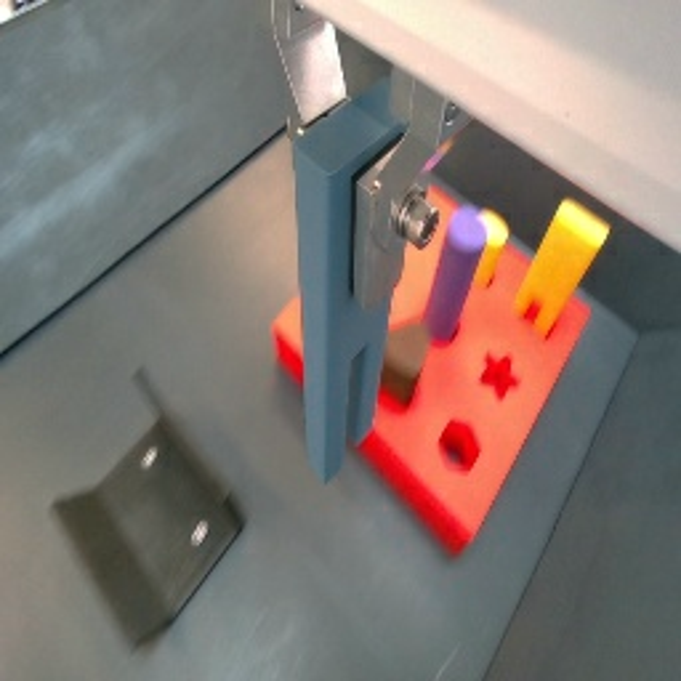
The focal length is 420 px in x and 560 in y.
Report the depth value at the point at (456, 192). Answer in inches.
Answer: 21.9 in
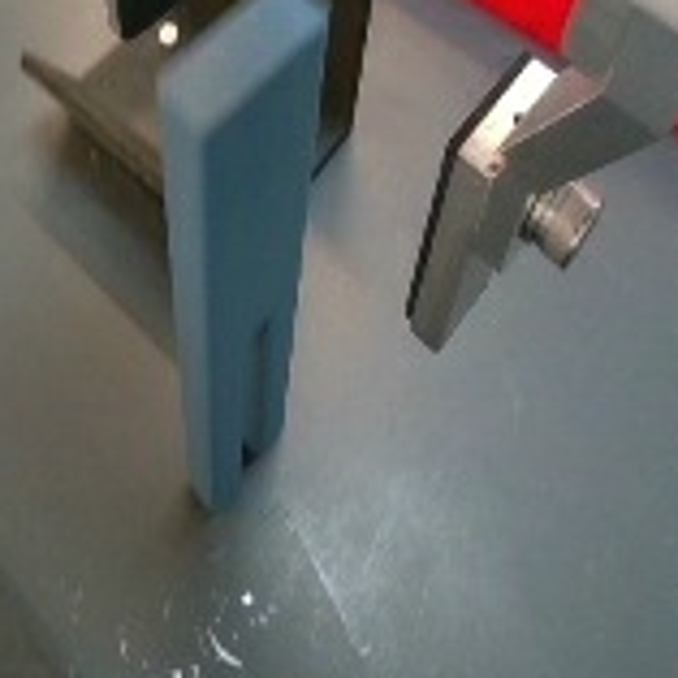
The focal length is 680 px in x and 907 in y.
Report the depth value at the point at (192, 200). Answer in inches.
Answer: 5.6 in
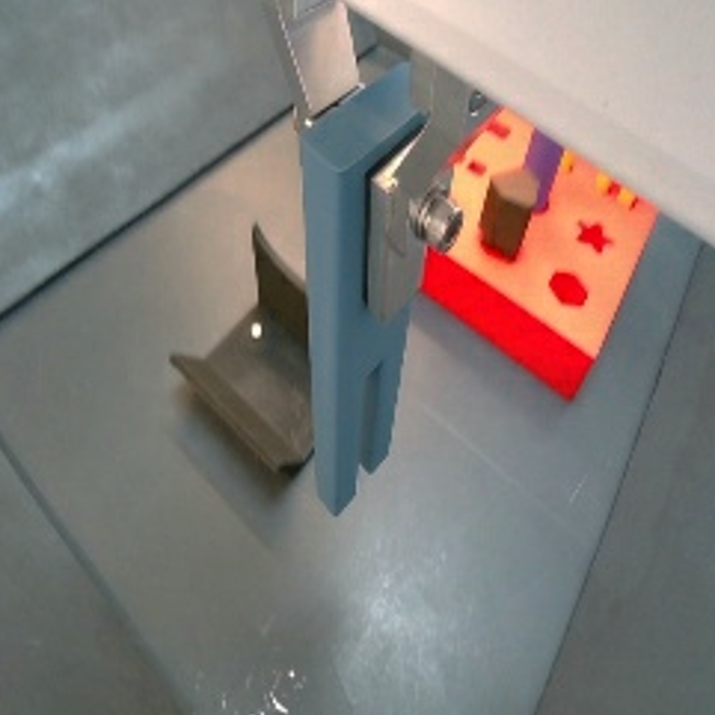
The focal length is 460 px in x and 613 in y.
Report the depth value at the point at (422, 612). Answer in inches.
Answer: 12.9 in
